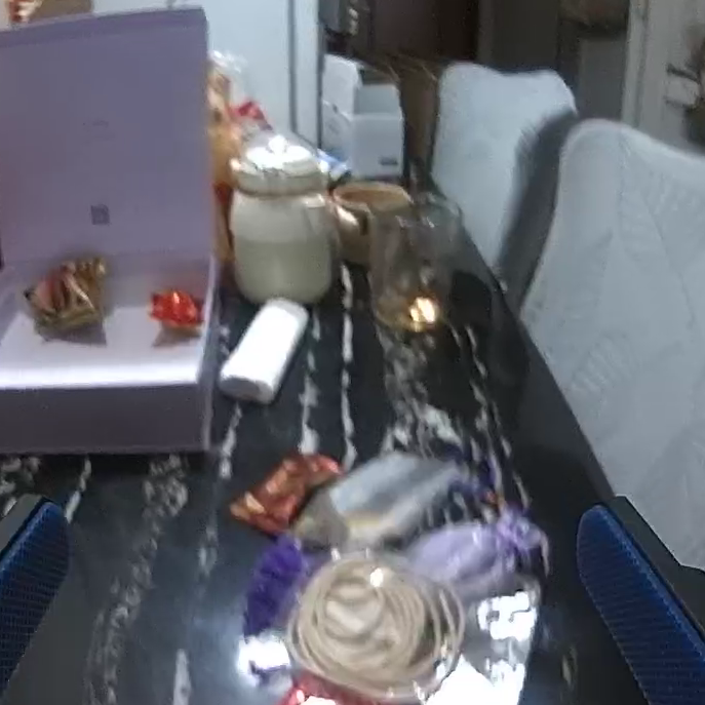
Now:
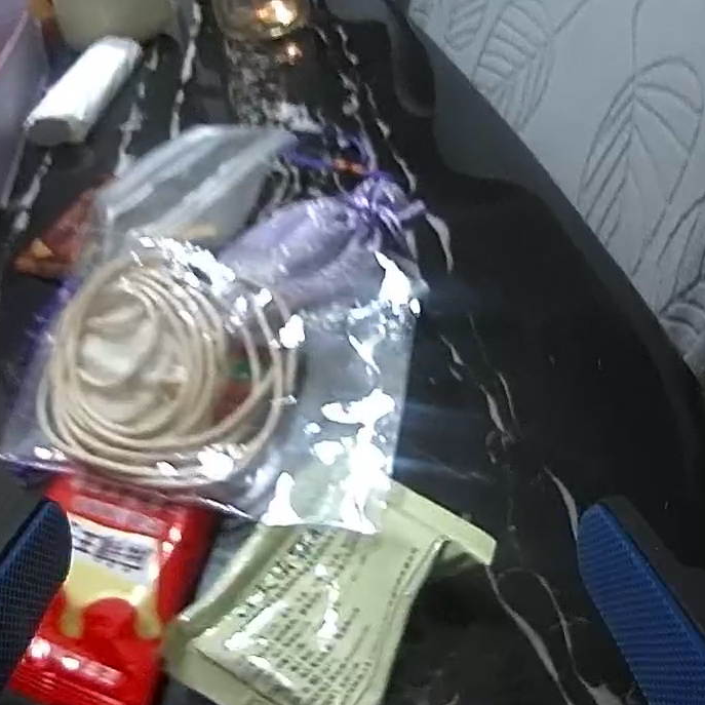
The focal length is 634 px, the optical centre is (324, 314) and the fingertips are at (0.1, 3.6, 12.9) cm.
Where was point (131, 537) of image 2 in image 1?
out of view
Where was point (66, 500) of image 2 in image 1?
[303, 697]
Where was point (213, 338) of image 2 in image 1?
[418, 618]
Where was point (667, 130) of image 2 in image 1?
out of view
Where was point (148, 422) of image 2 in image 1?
[369, 660]
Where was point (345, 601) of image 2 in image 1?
out of view
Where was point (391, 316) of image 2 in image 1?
[520, 612]
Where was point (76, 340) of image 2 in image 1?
[322, 601]
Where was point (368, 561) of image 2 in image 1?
out of view
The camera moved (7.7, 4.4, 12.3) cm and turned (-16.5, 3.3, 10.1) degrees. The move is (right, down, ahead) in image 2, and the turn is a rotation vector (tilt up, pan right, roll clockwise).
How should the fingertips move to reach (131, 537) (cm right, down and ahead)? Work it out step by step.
In image 1: out of view, so can't triangulate
Estimated depth ≈ 16.3 cm
Right of the camera ≈ -5.4 cm
Down from the camera ≈ 6.2 cm
Offset = (right, down, depth) - fingertips = (-5.4, 6.2, 16.3) - (0.1, 3.6, 12.9) = (-5.5, 2.6, 3.4) cm
If I closed now, would that point be between the fingertips? no
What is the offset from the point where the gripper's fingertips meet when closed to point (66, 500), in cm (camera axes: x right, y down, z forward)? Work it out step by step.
In image 1: (303, 697)
Lens distortion: too large to triangulate
Estimated depth ≈ 17.4 cm
Right of the camera ≈ -7.8 cm
Down from the camera ≈ 5.6 cm
Offset = (right, down, depth) - fingertips = (-7.8, 5.6, 17.4) - (0.1, 3.6, 12.9) = (-7.9, 2.0, 4.5) cm
If I closed now, would that point be between the fingertips? no
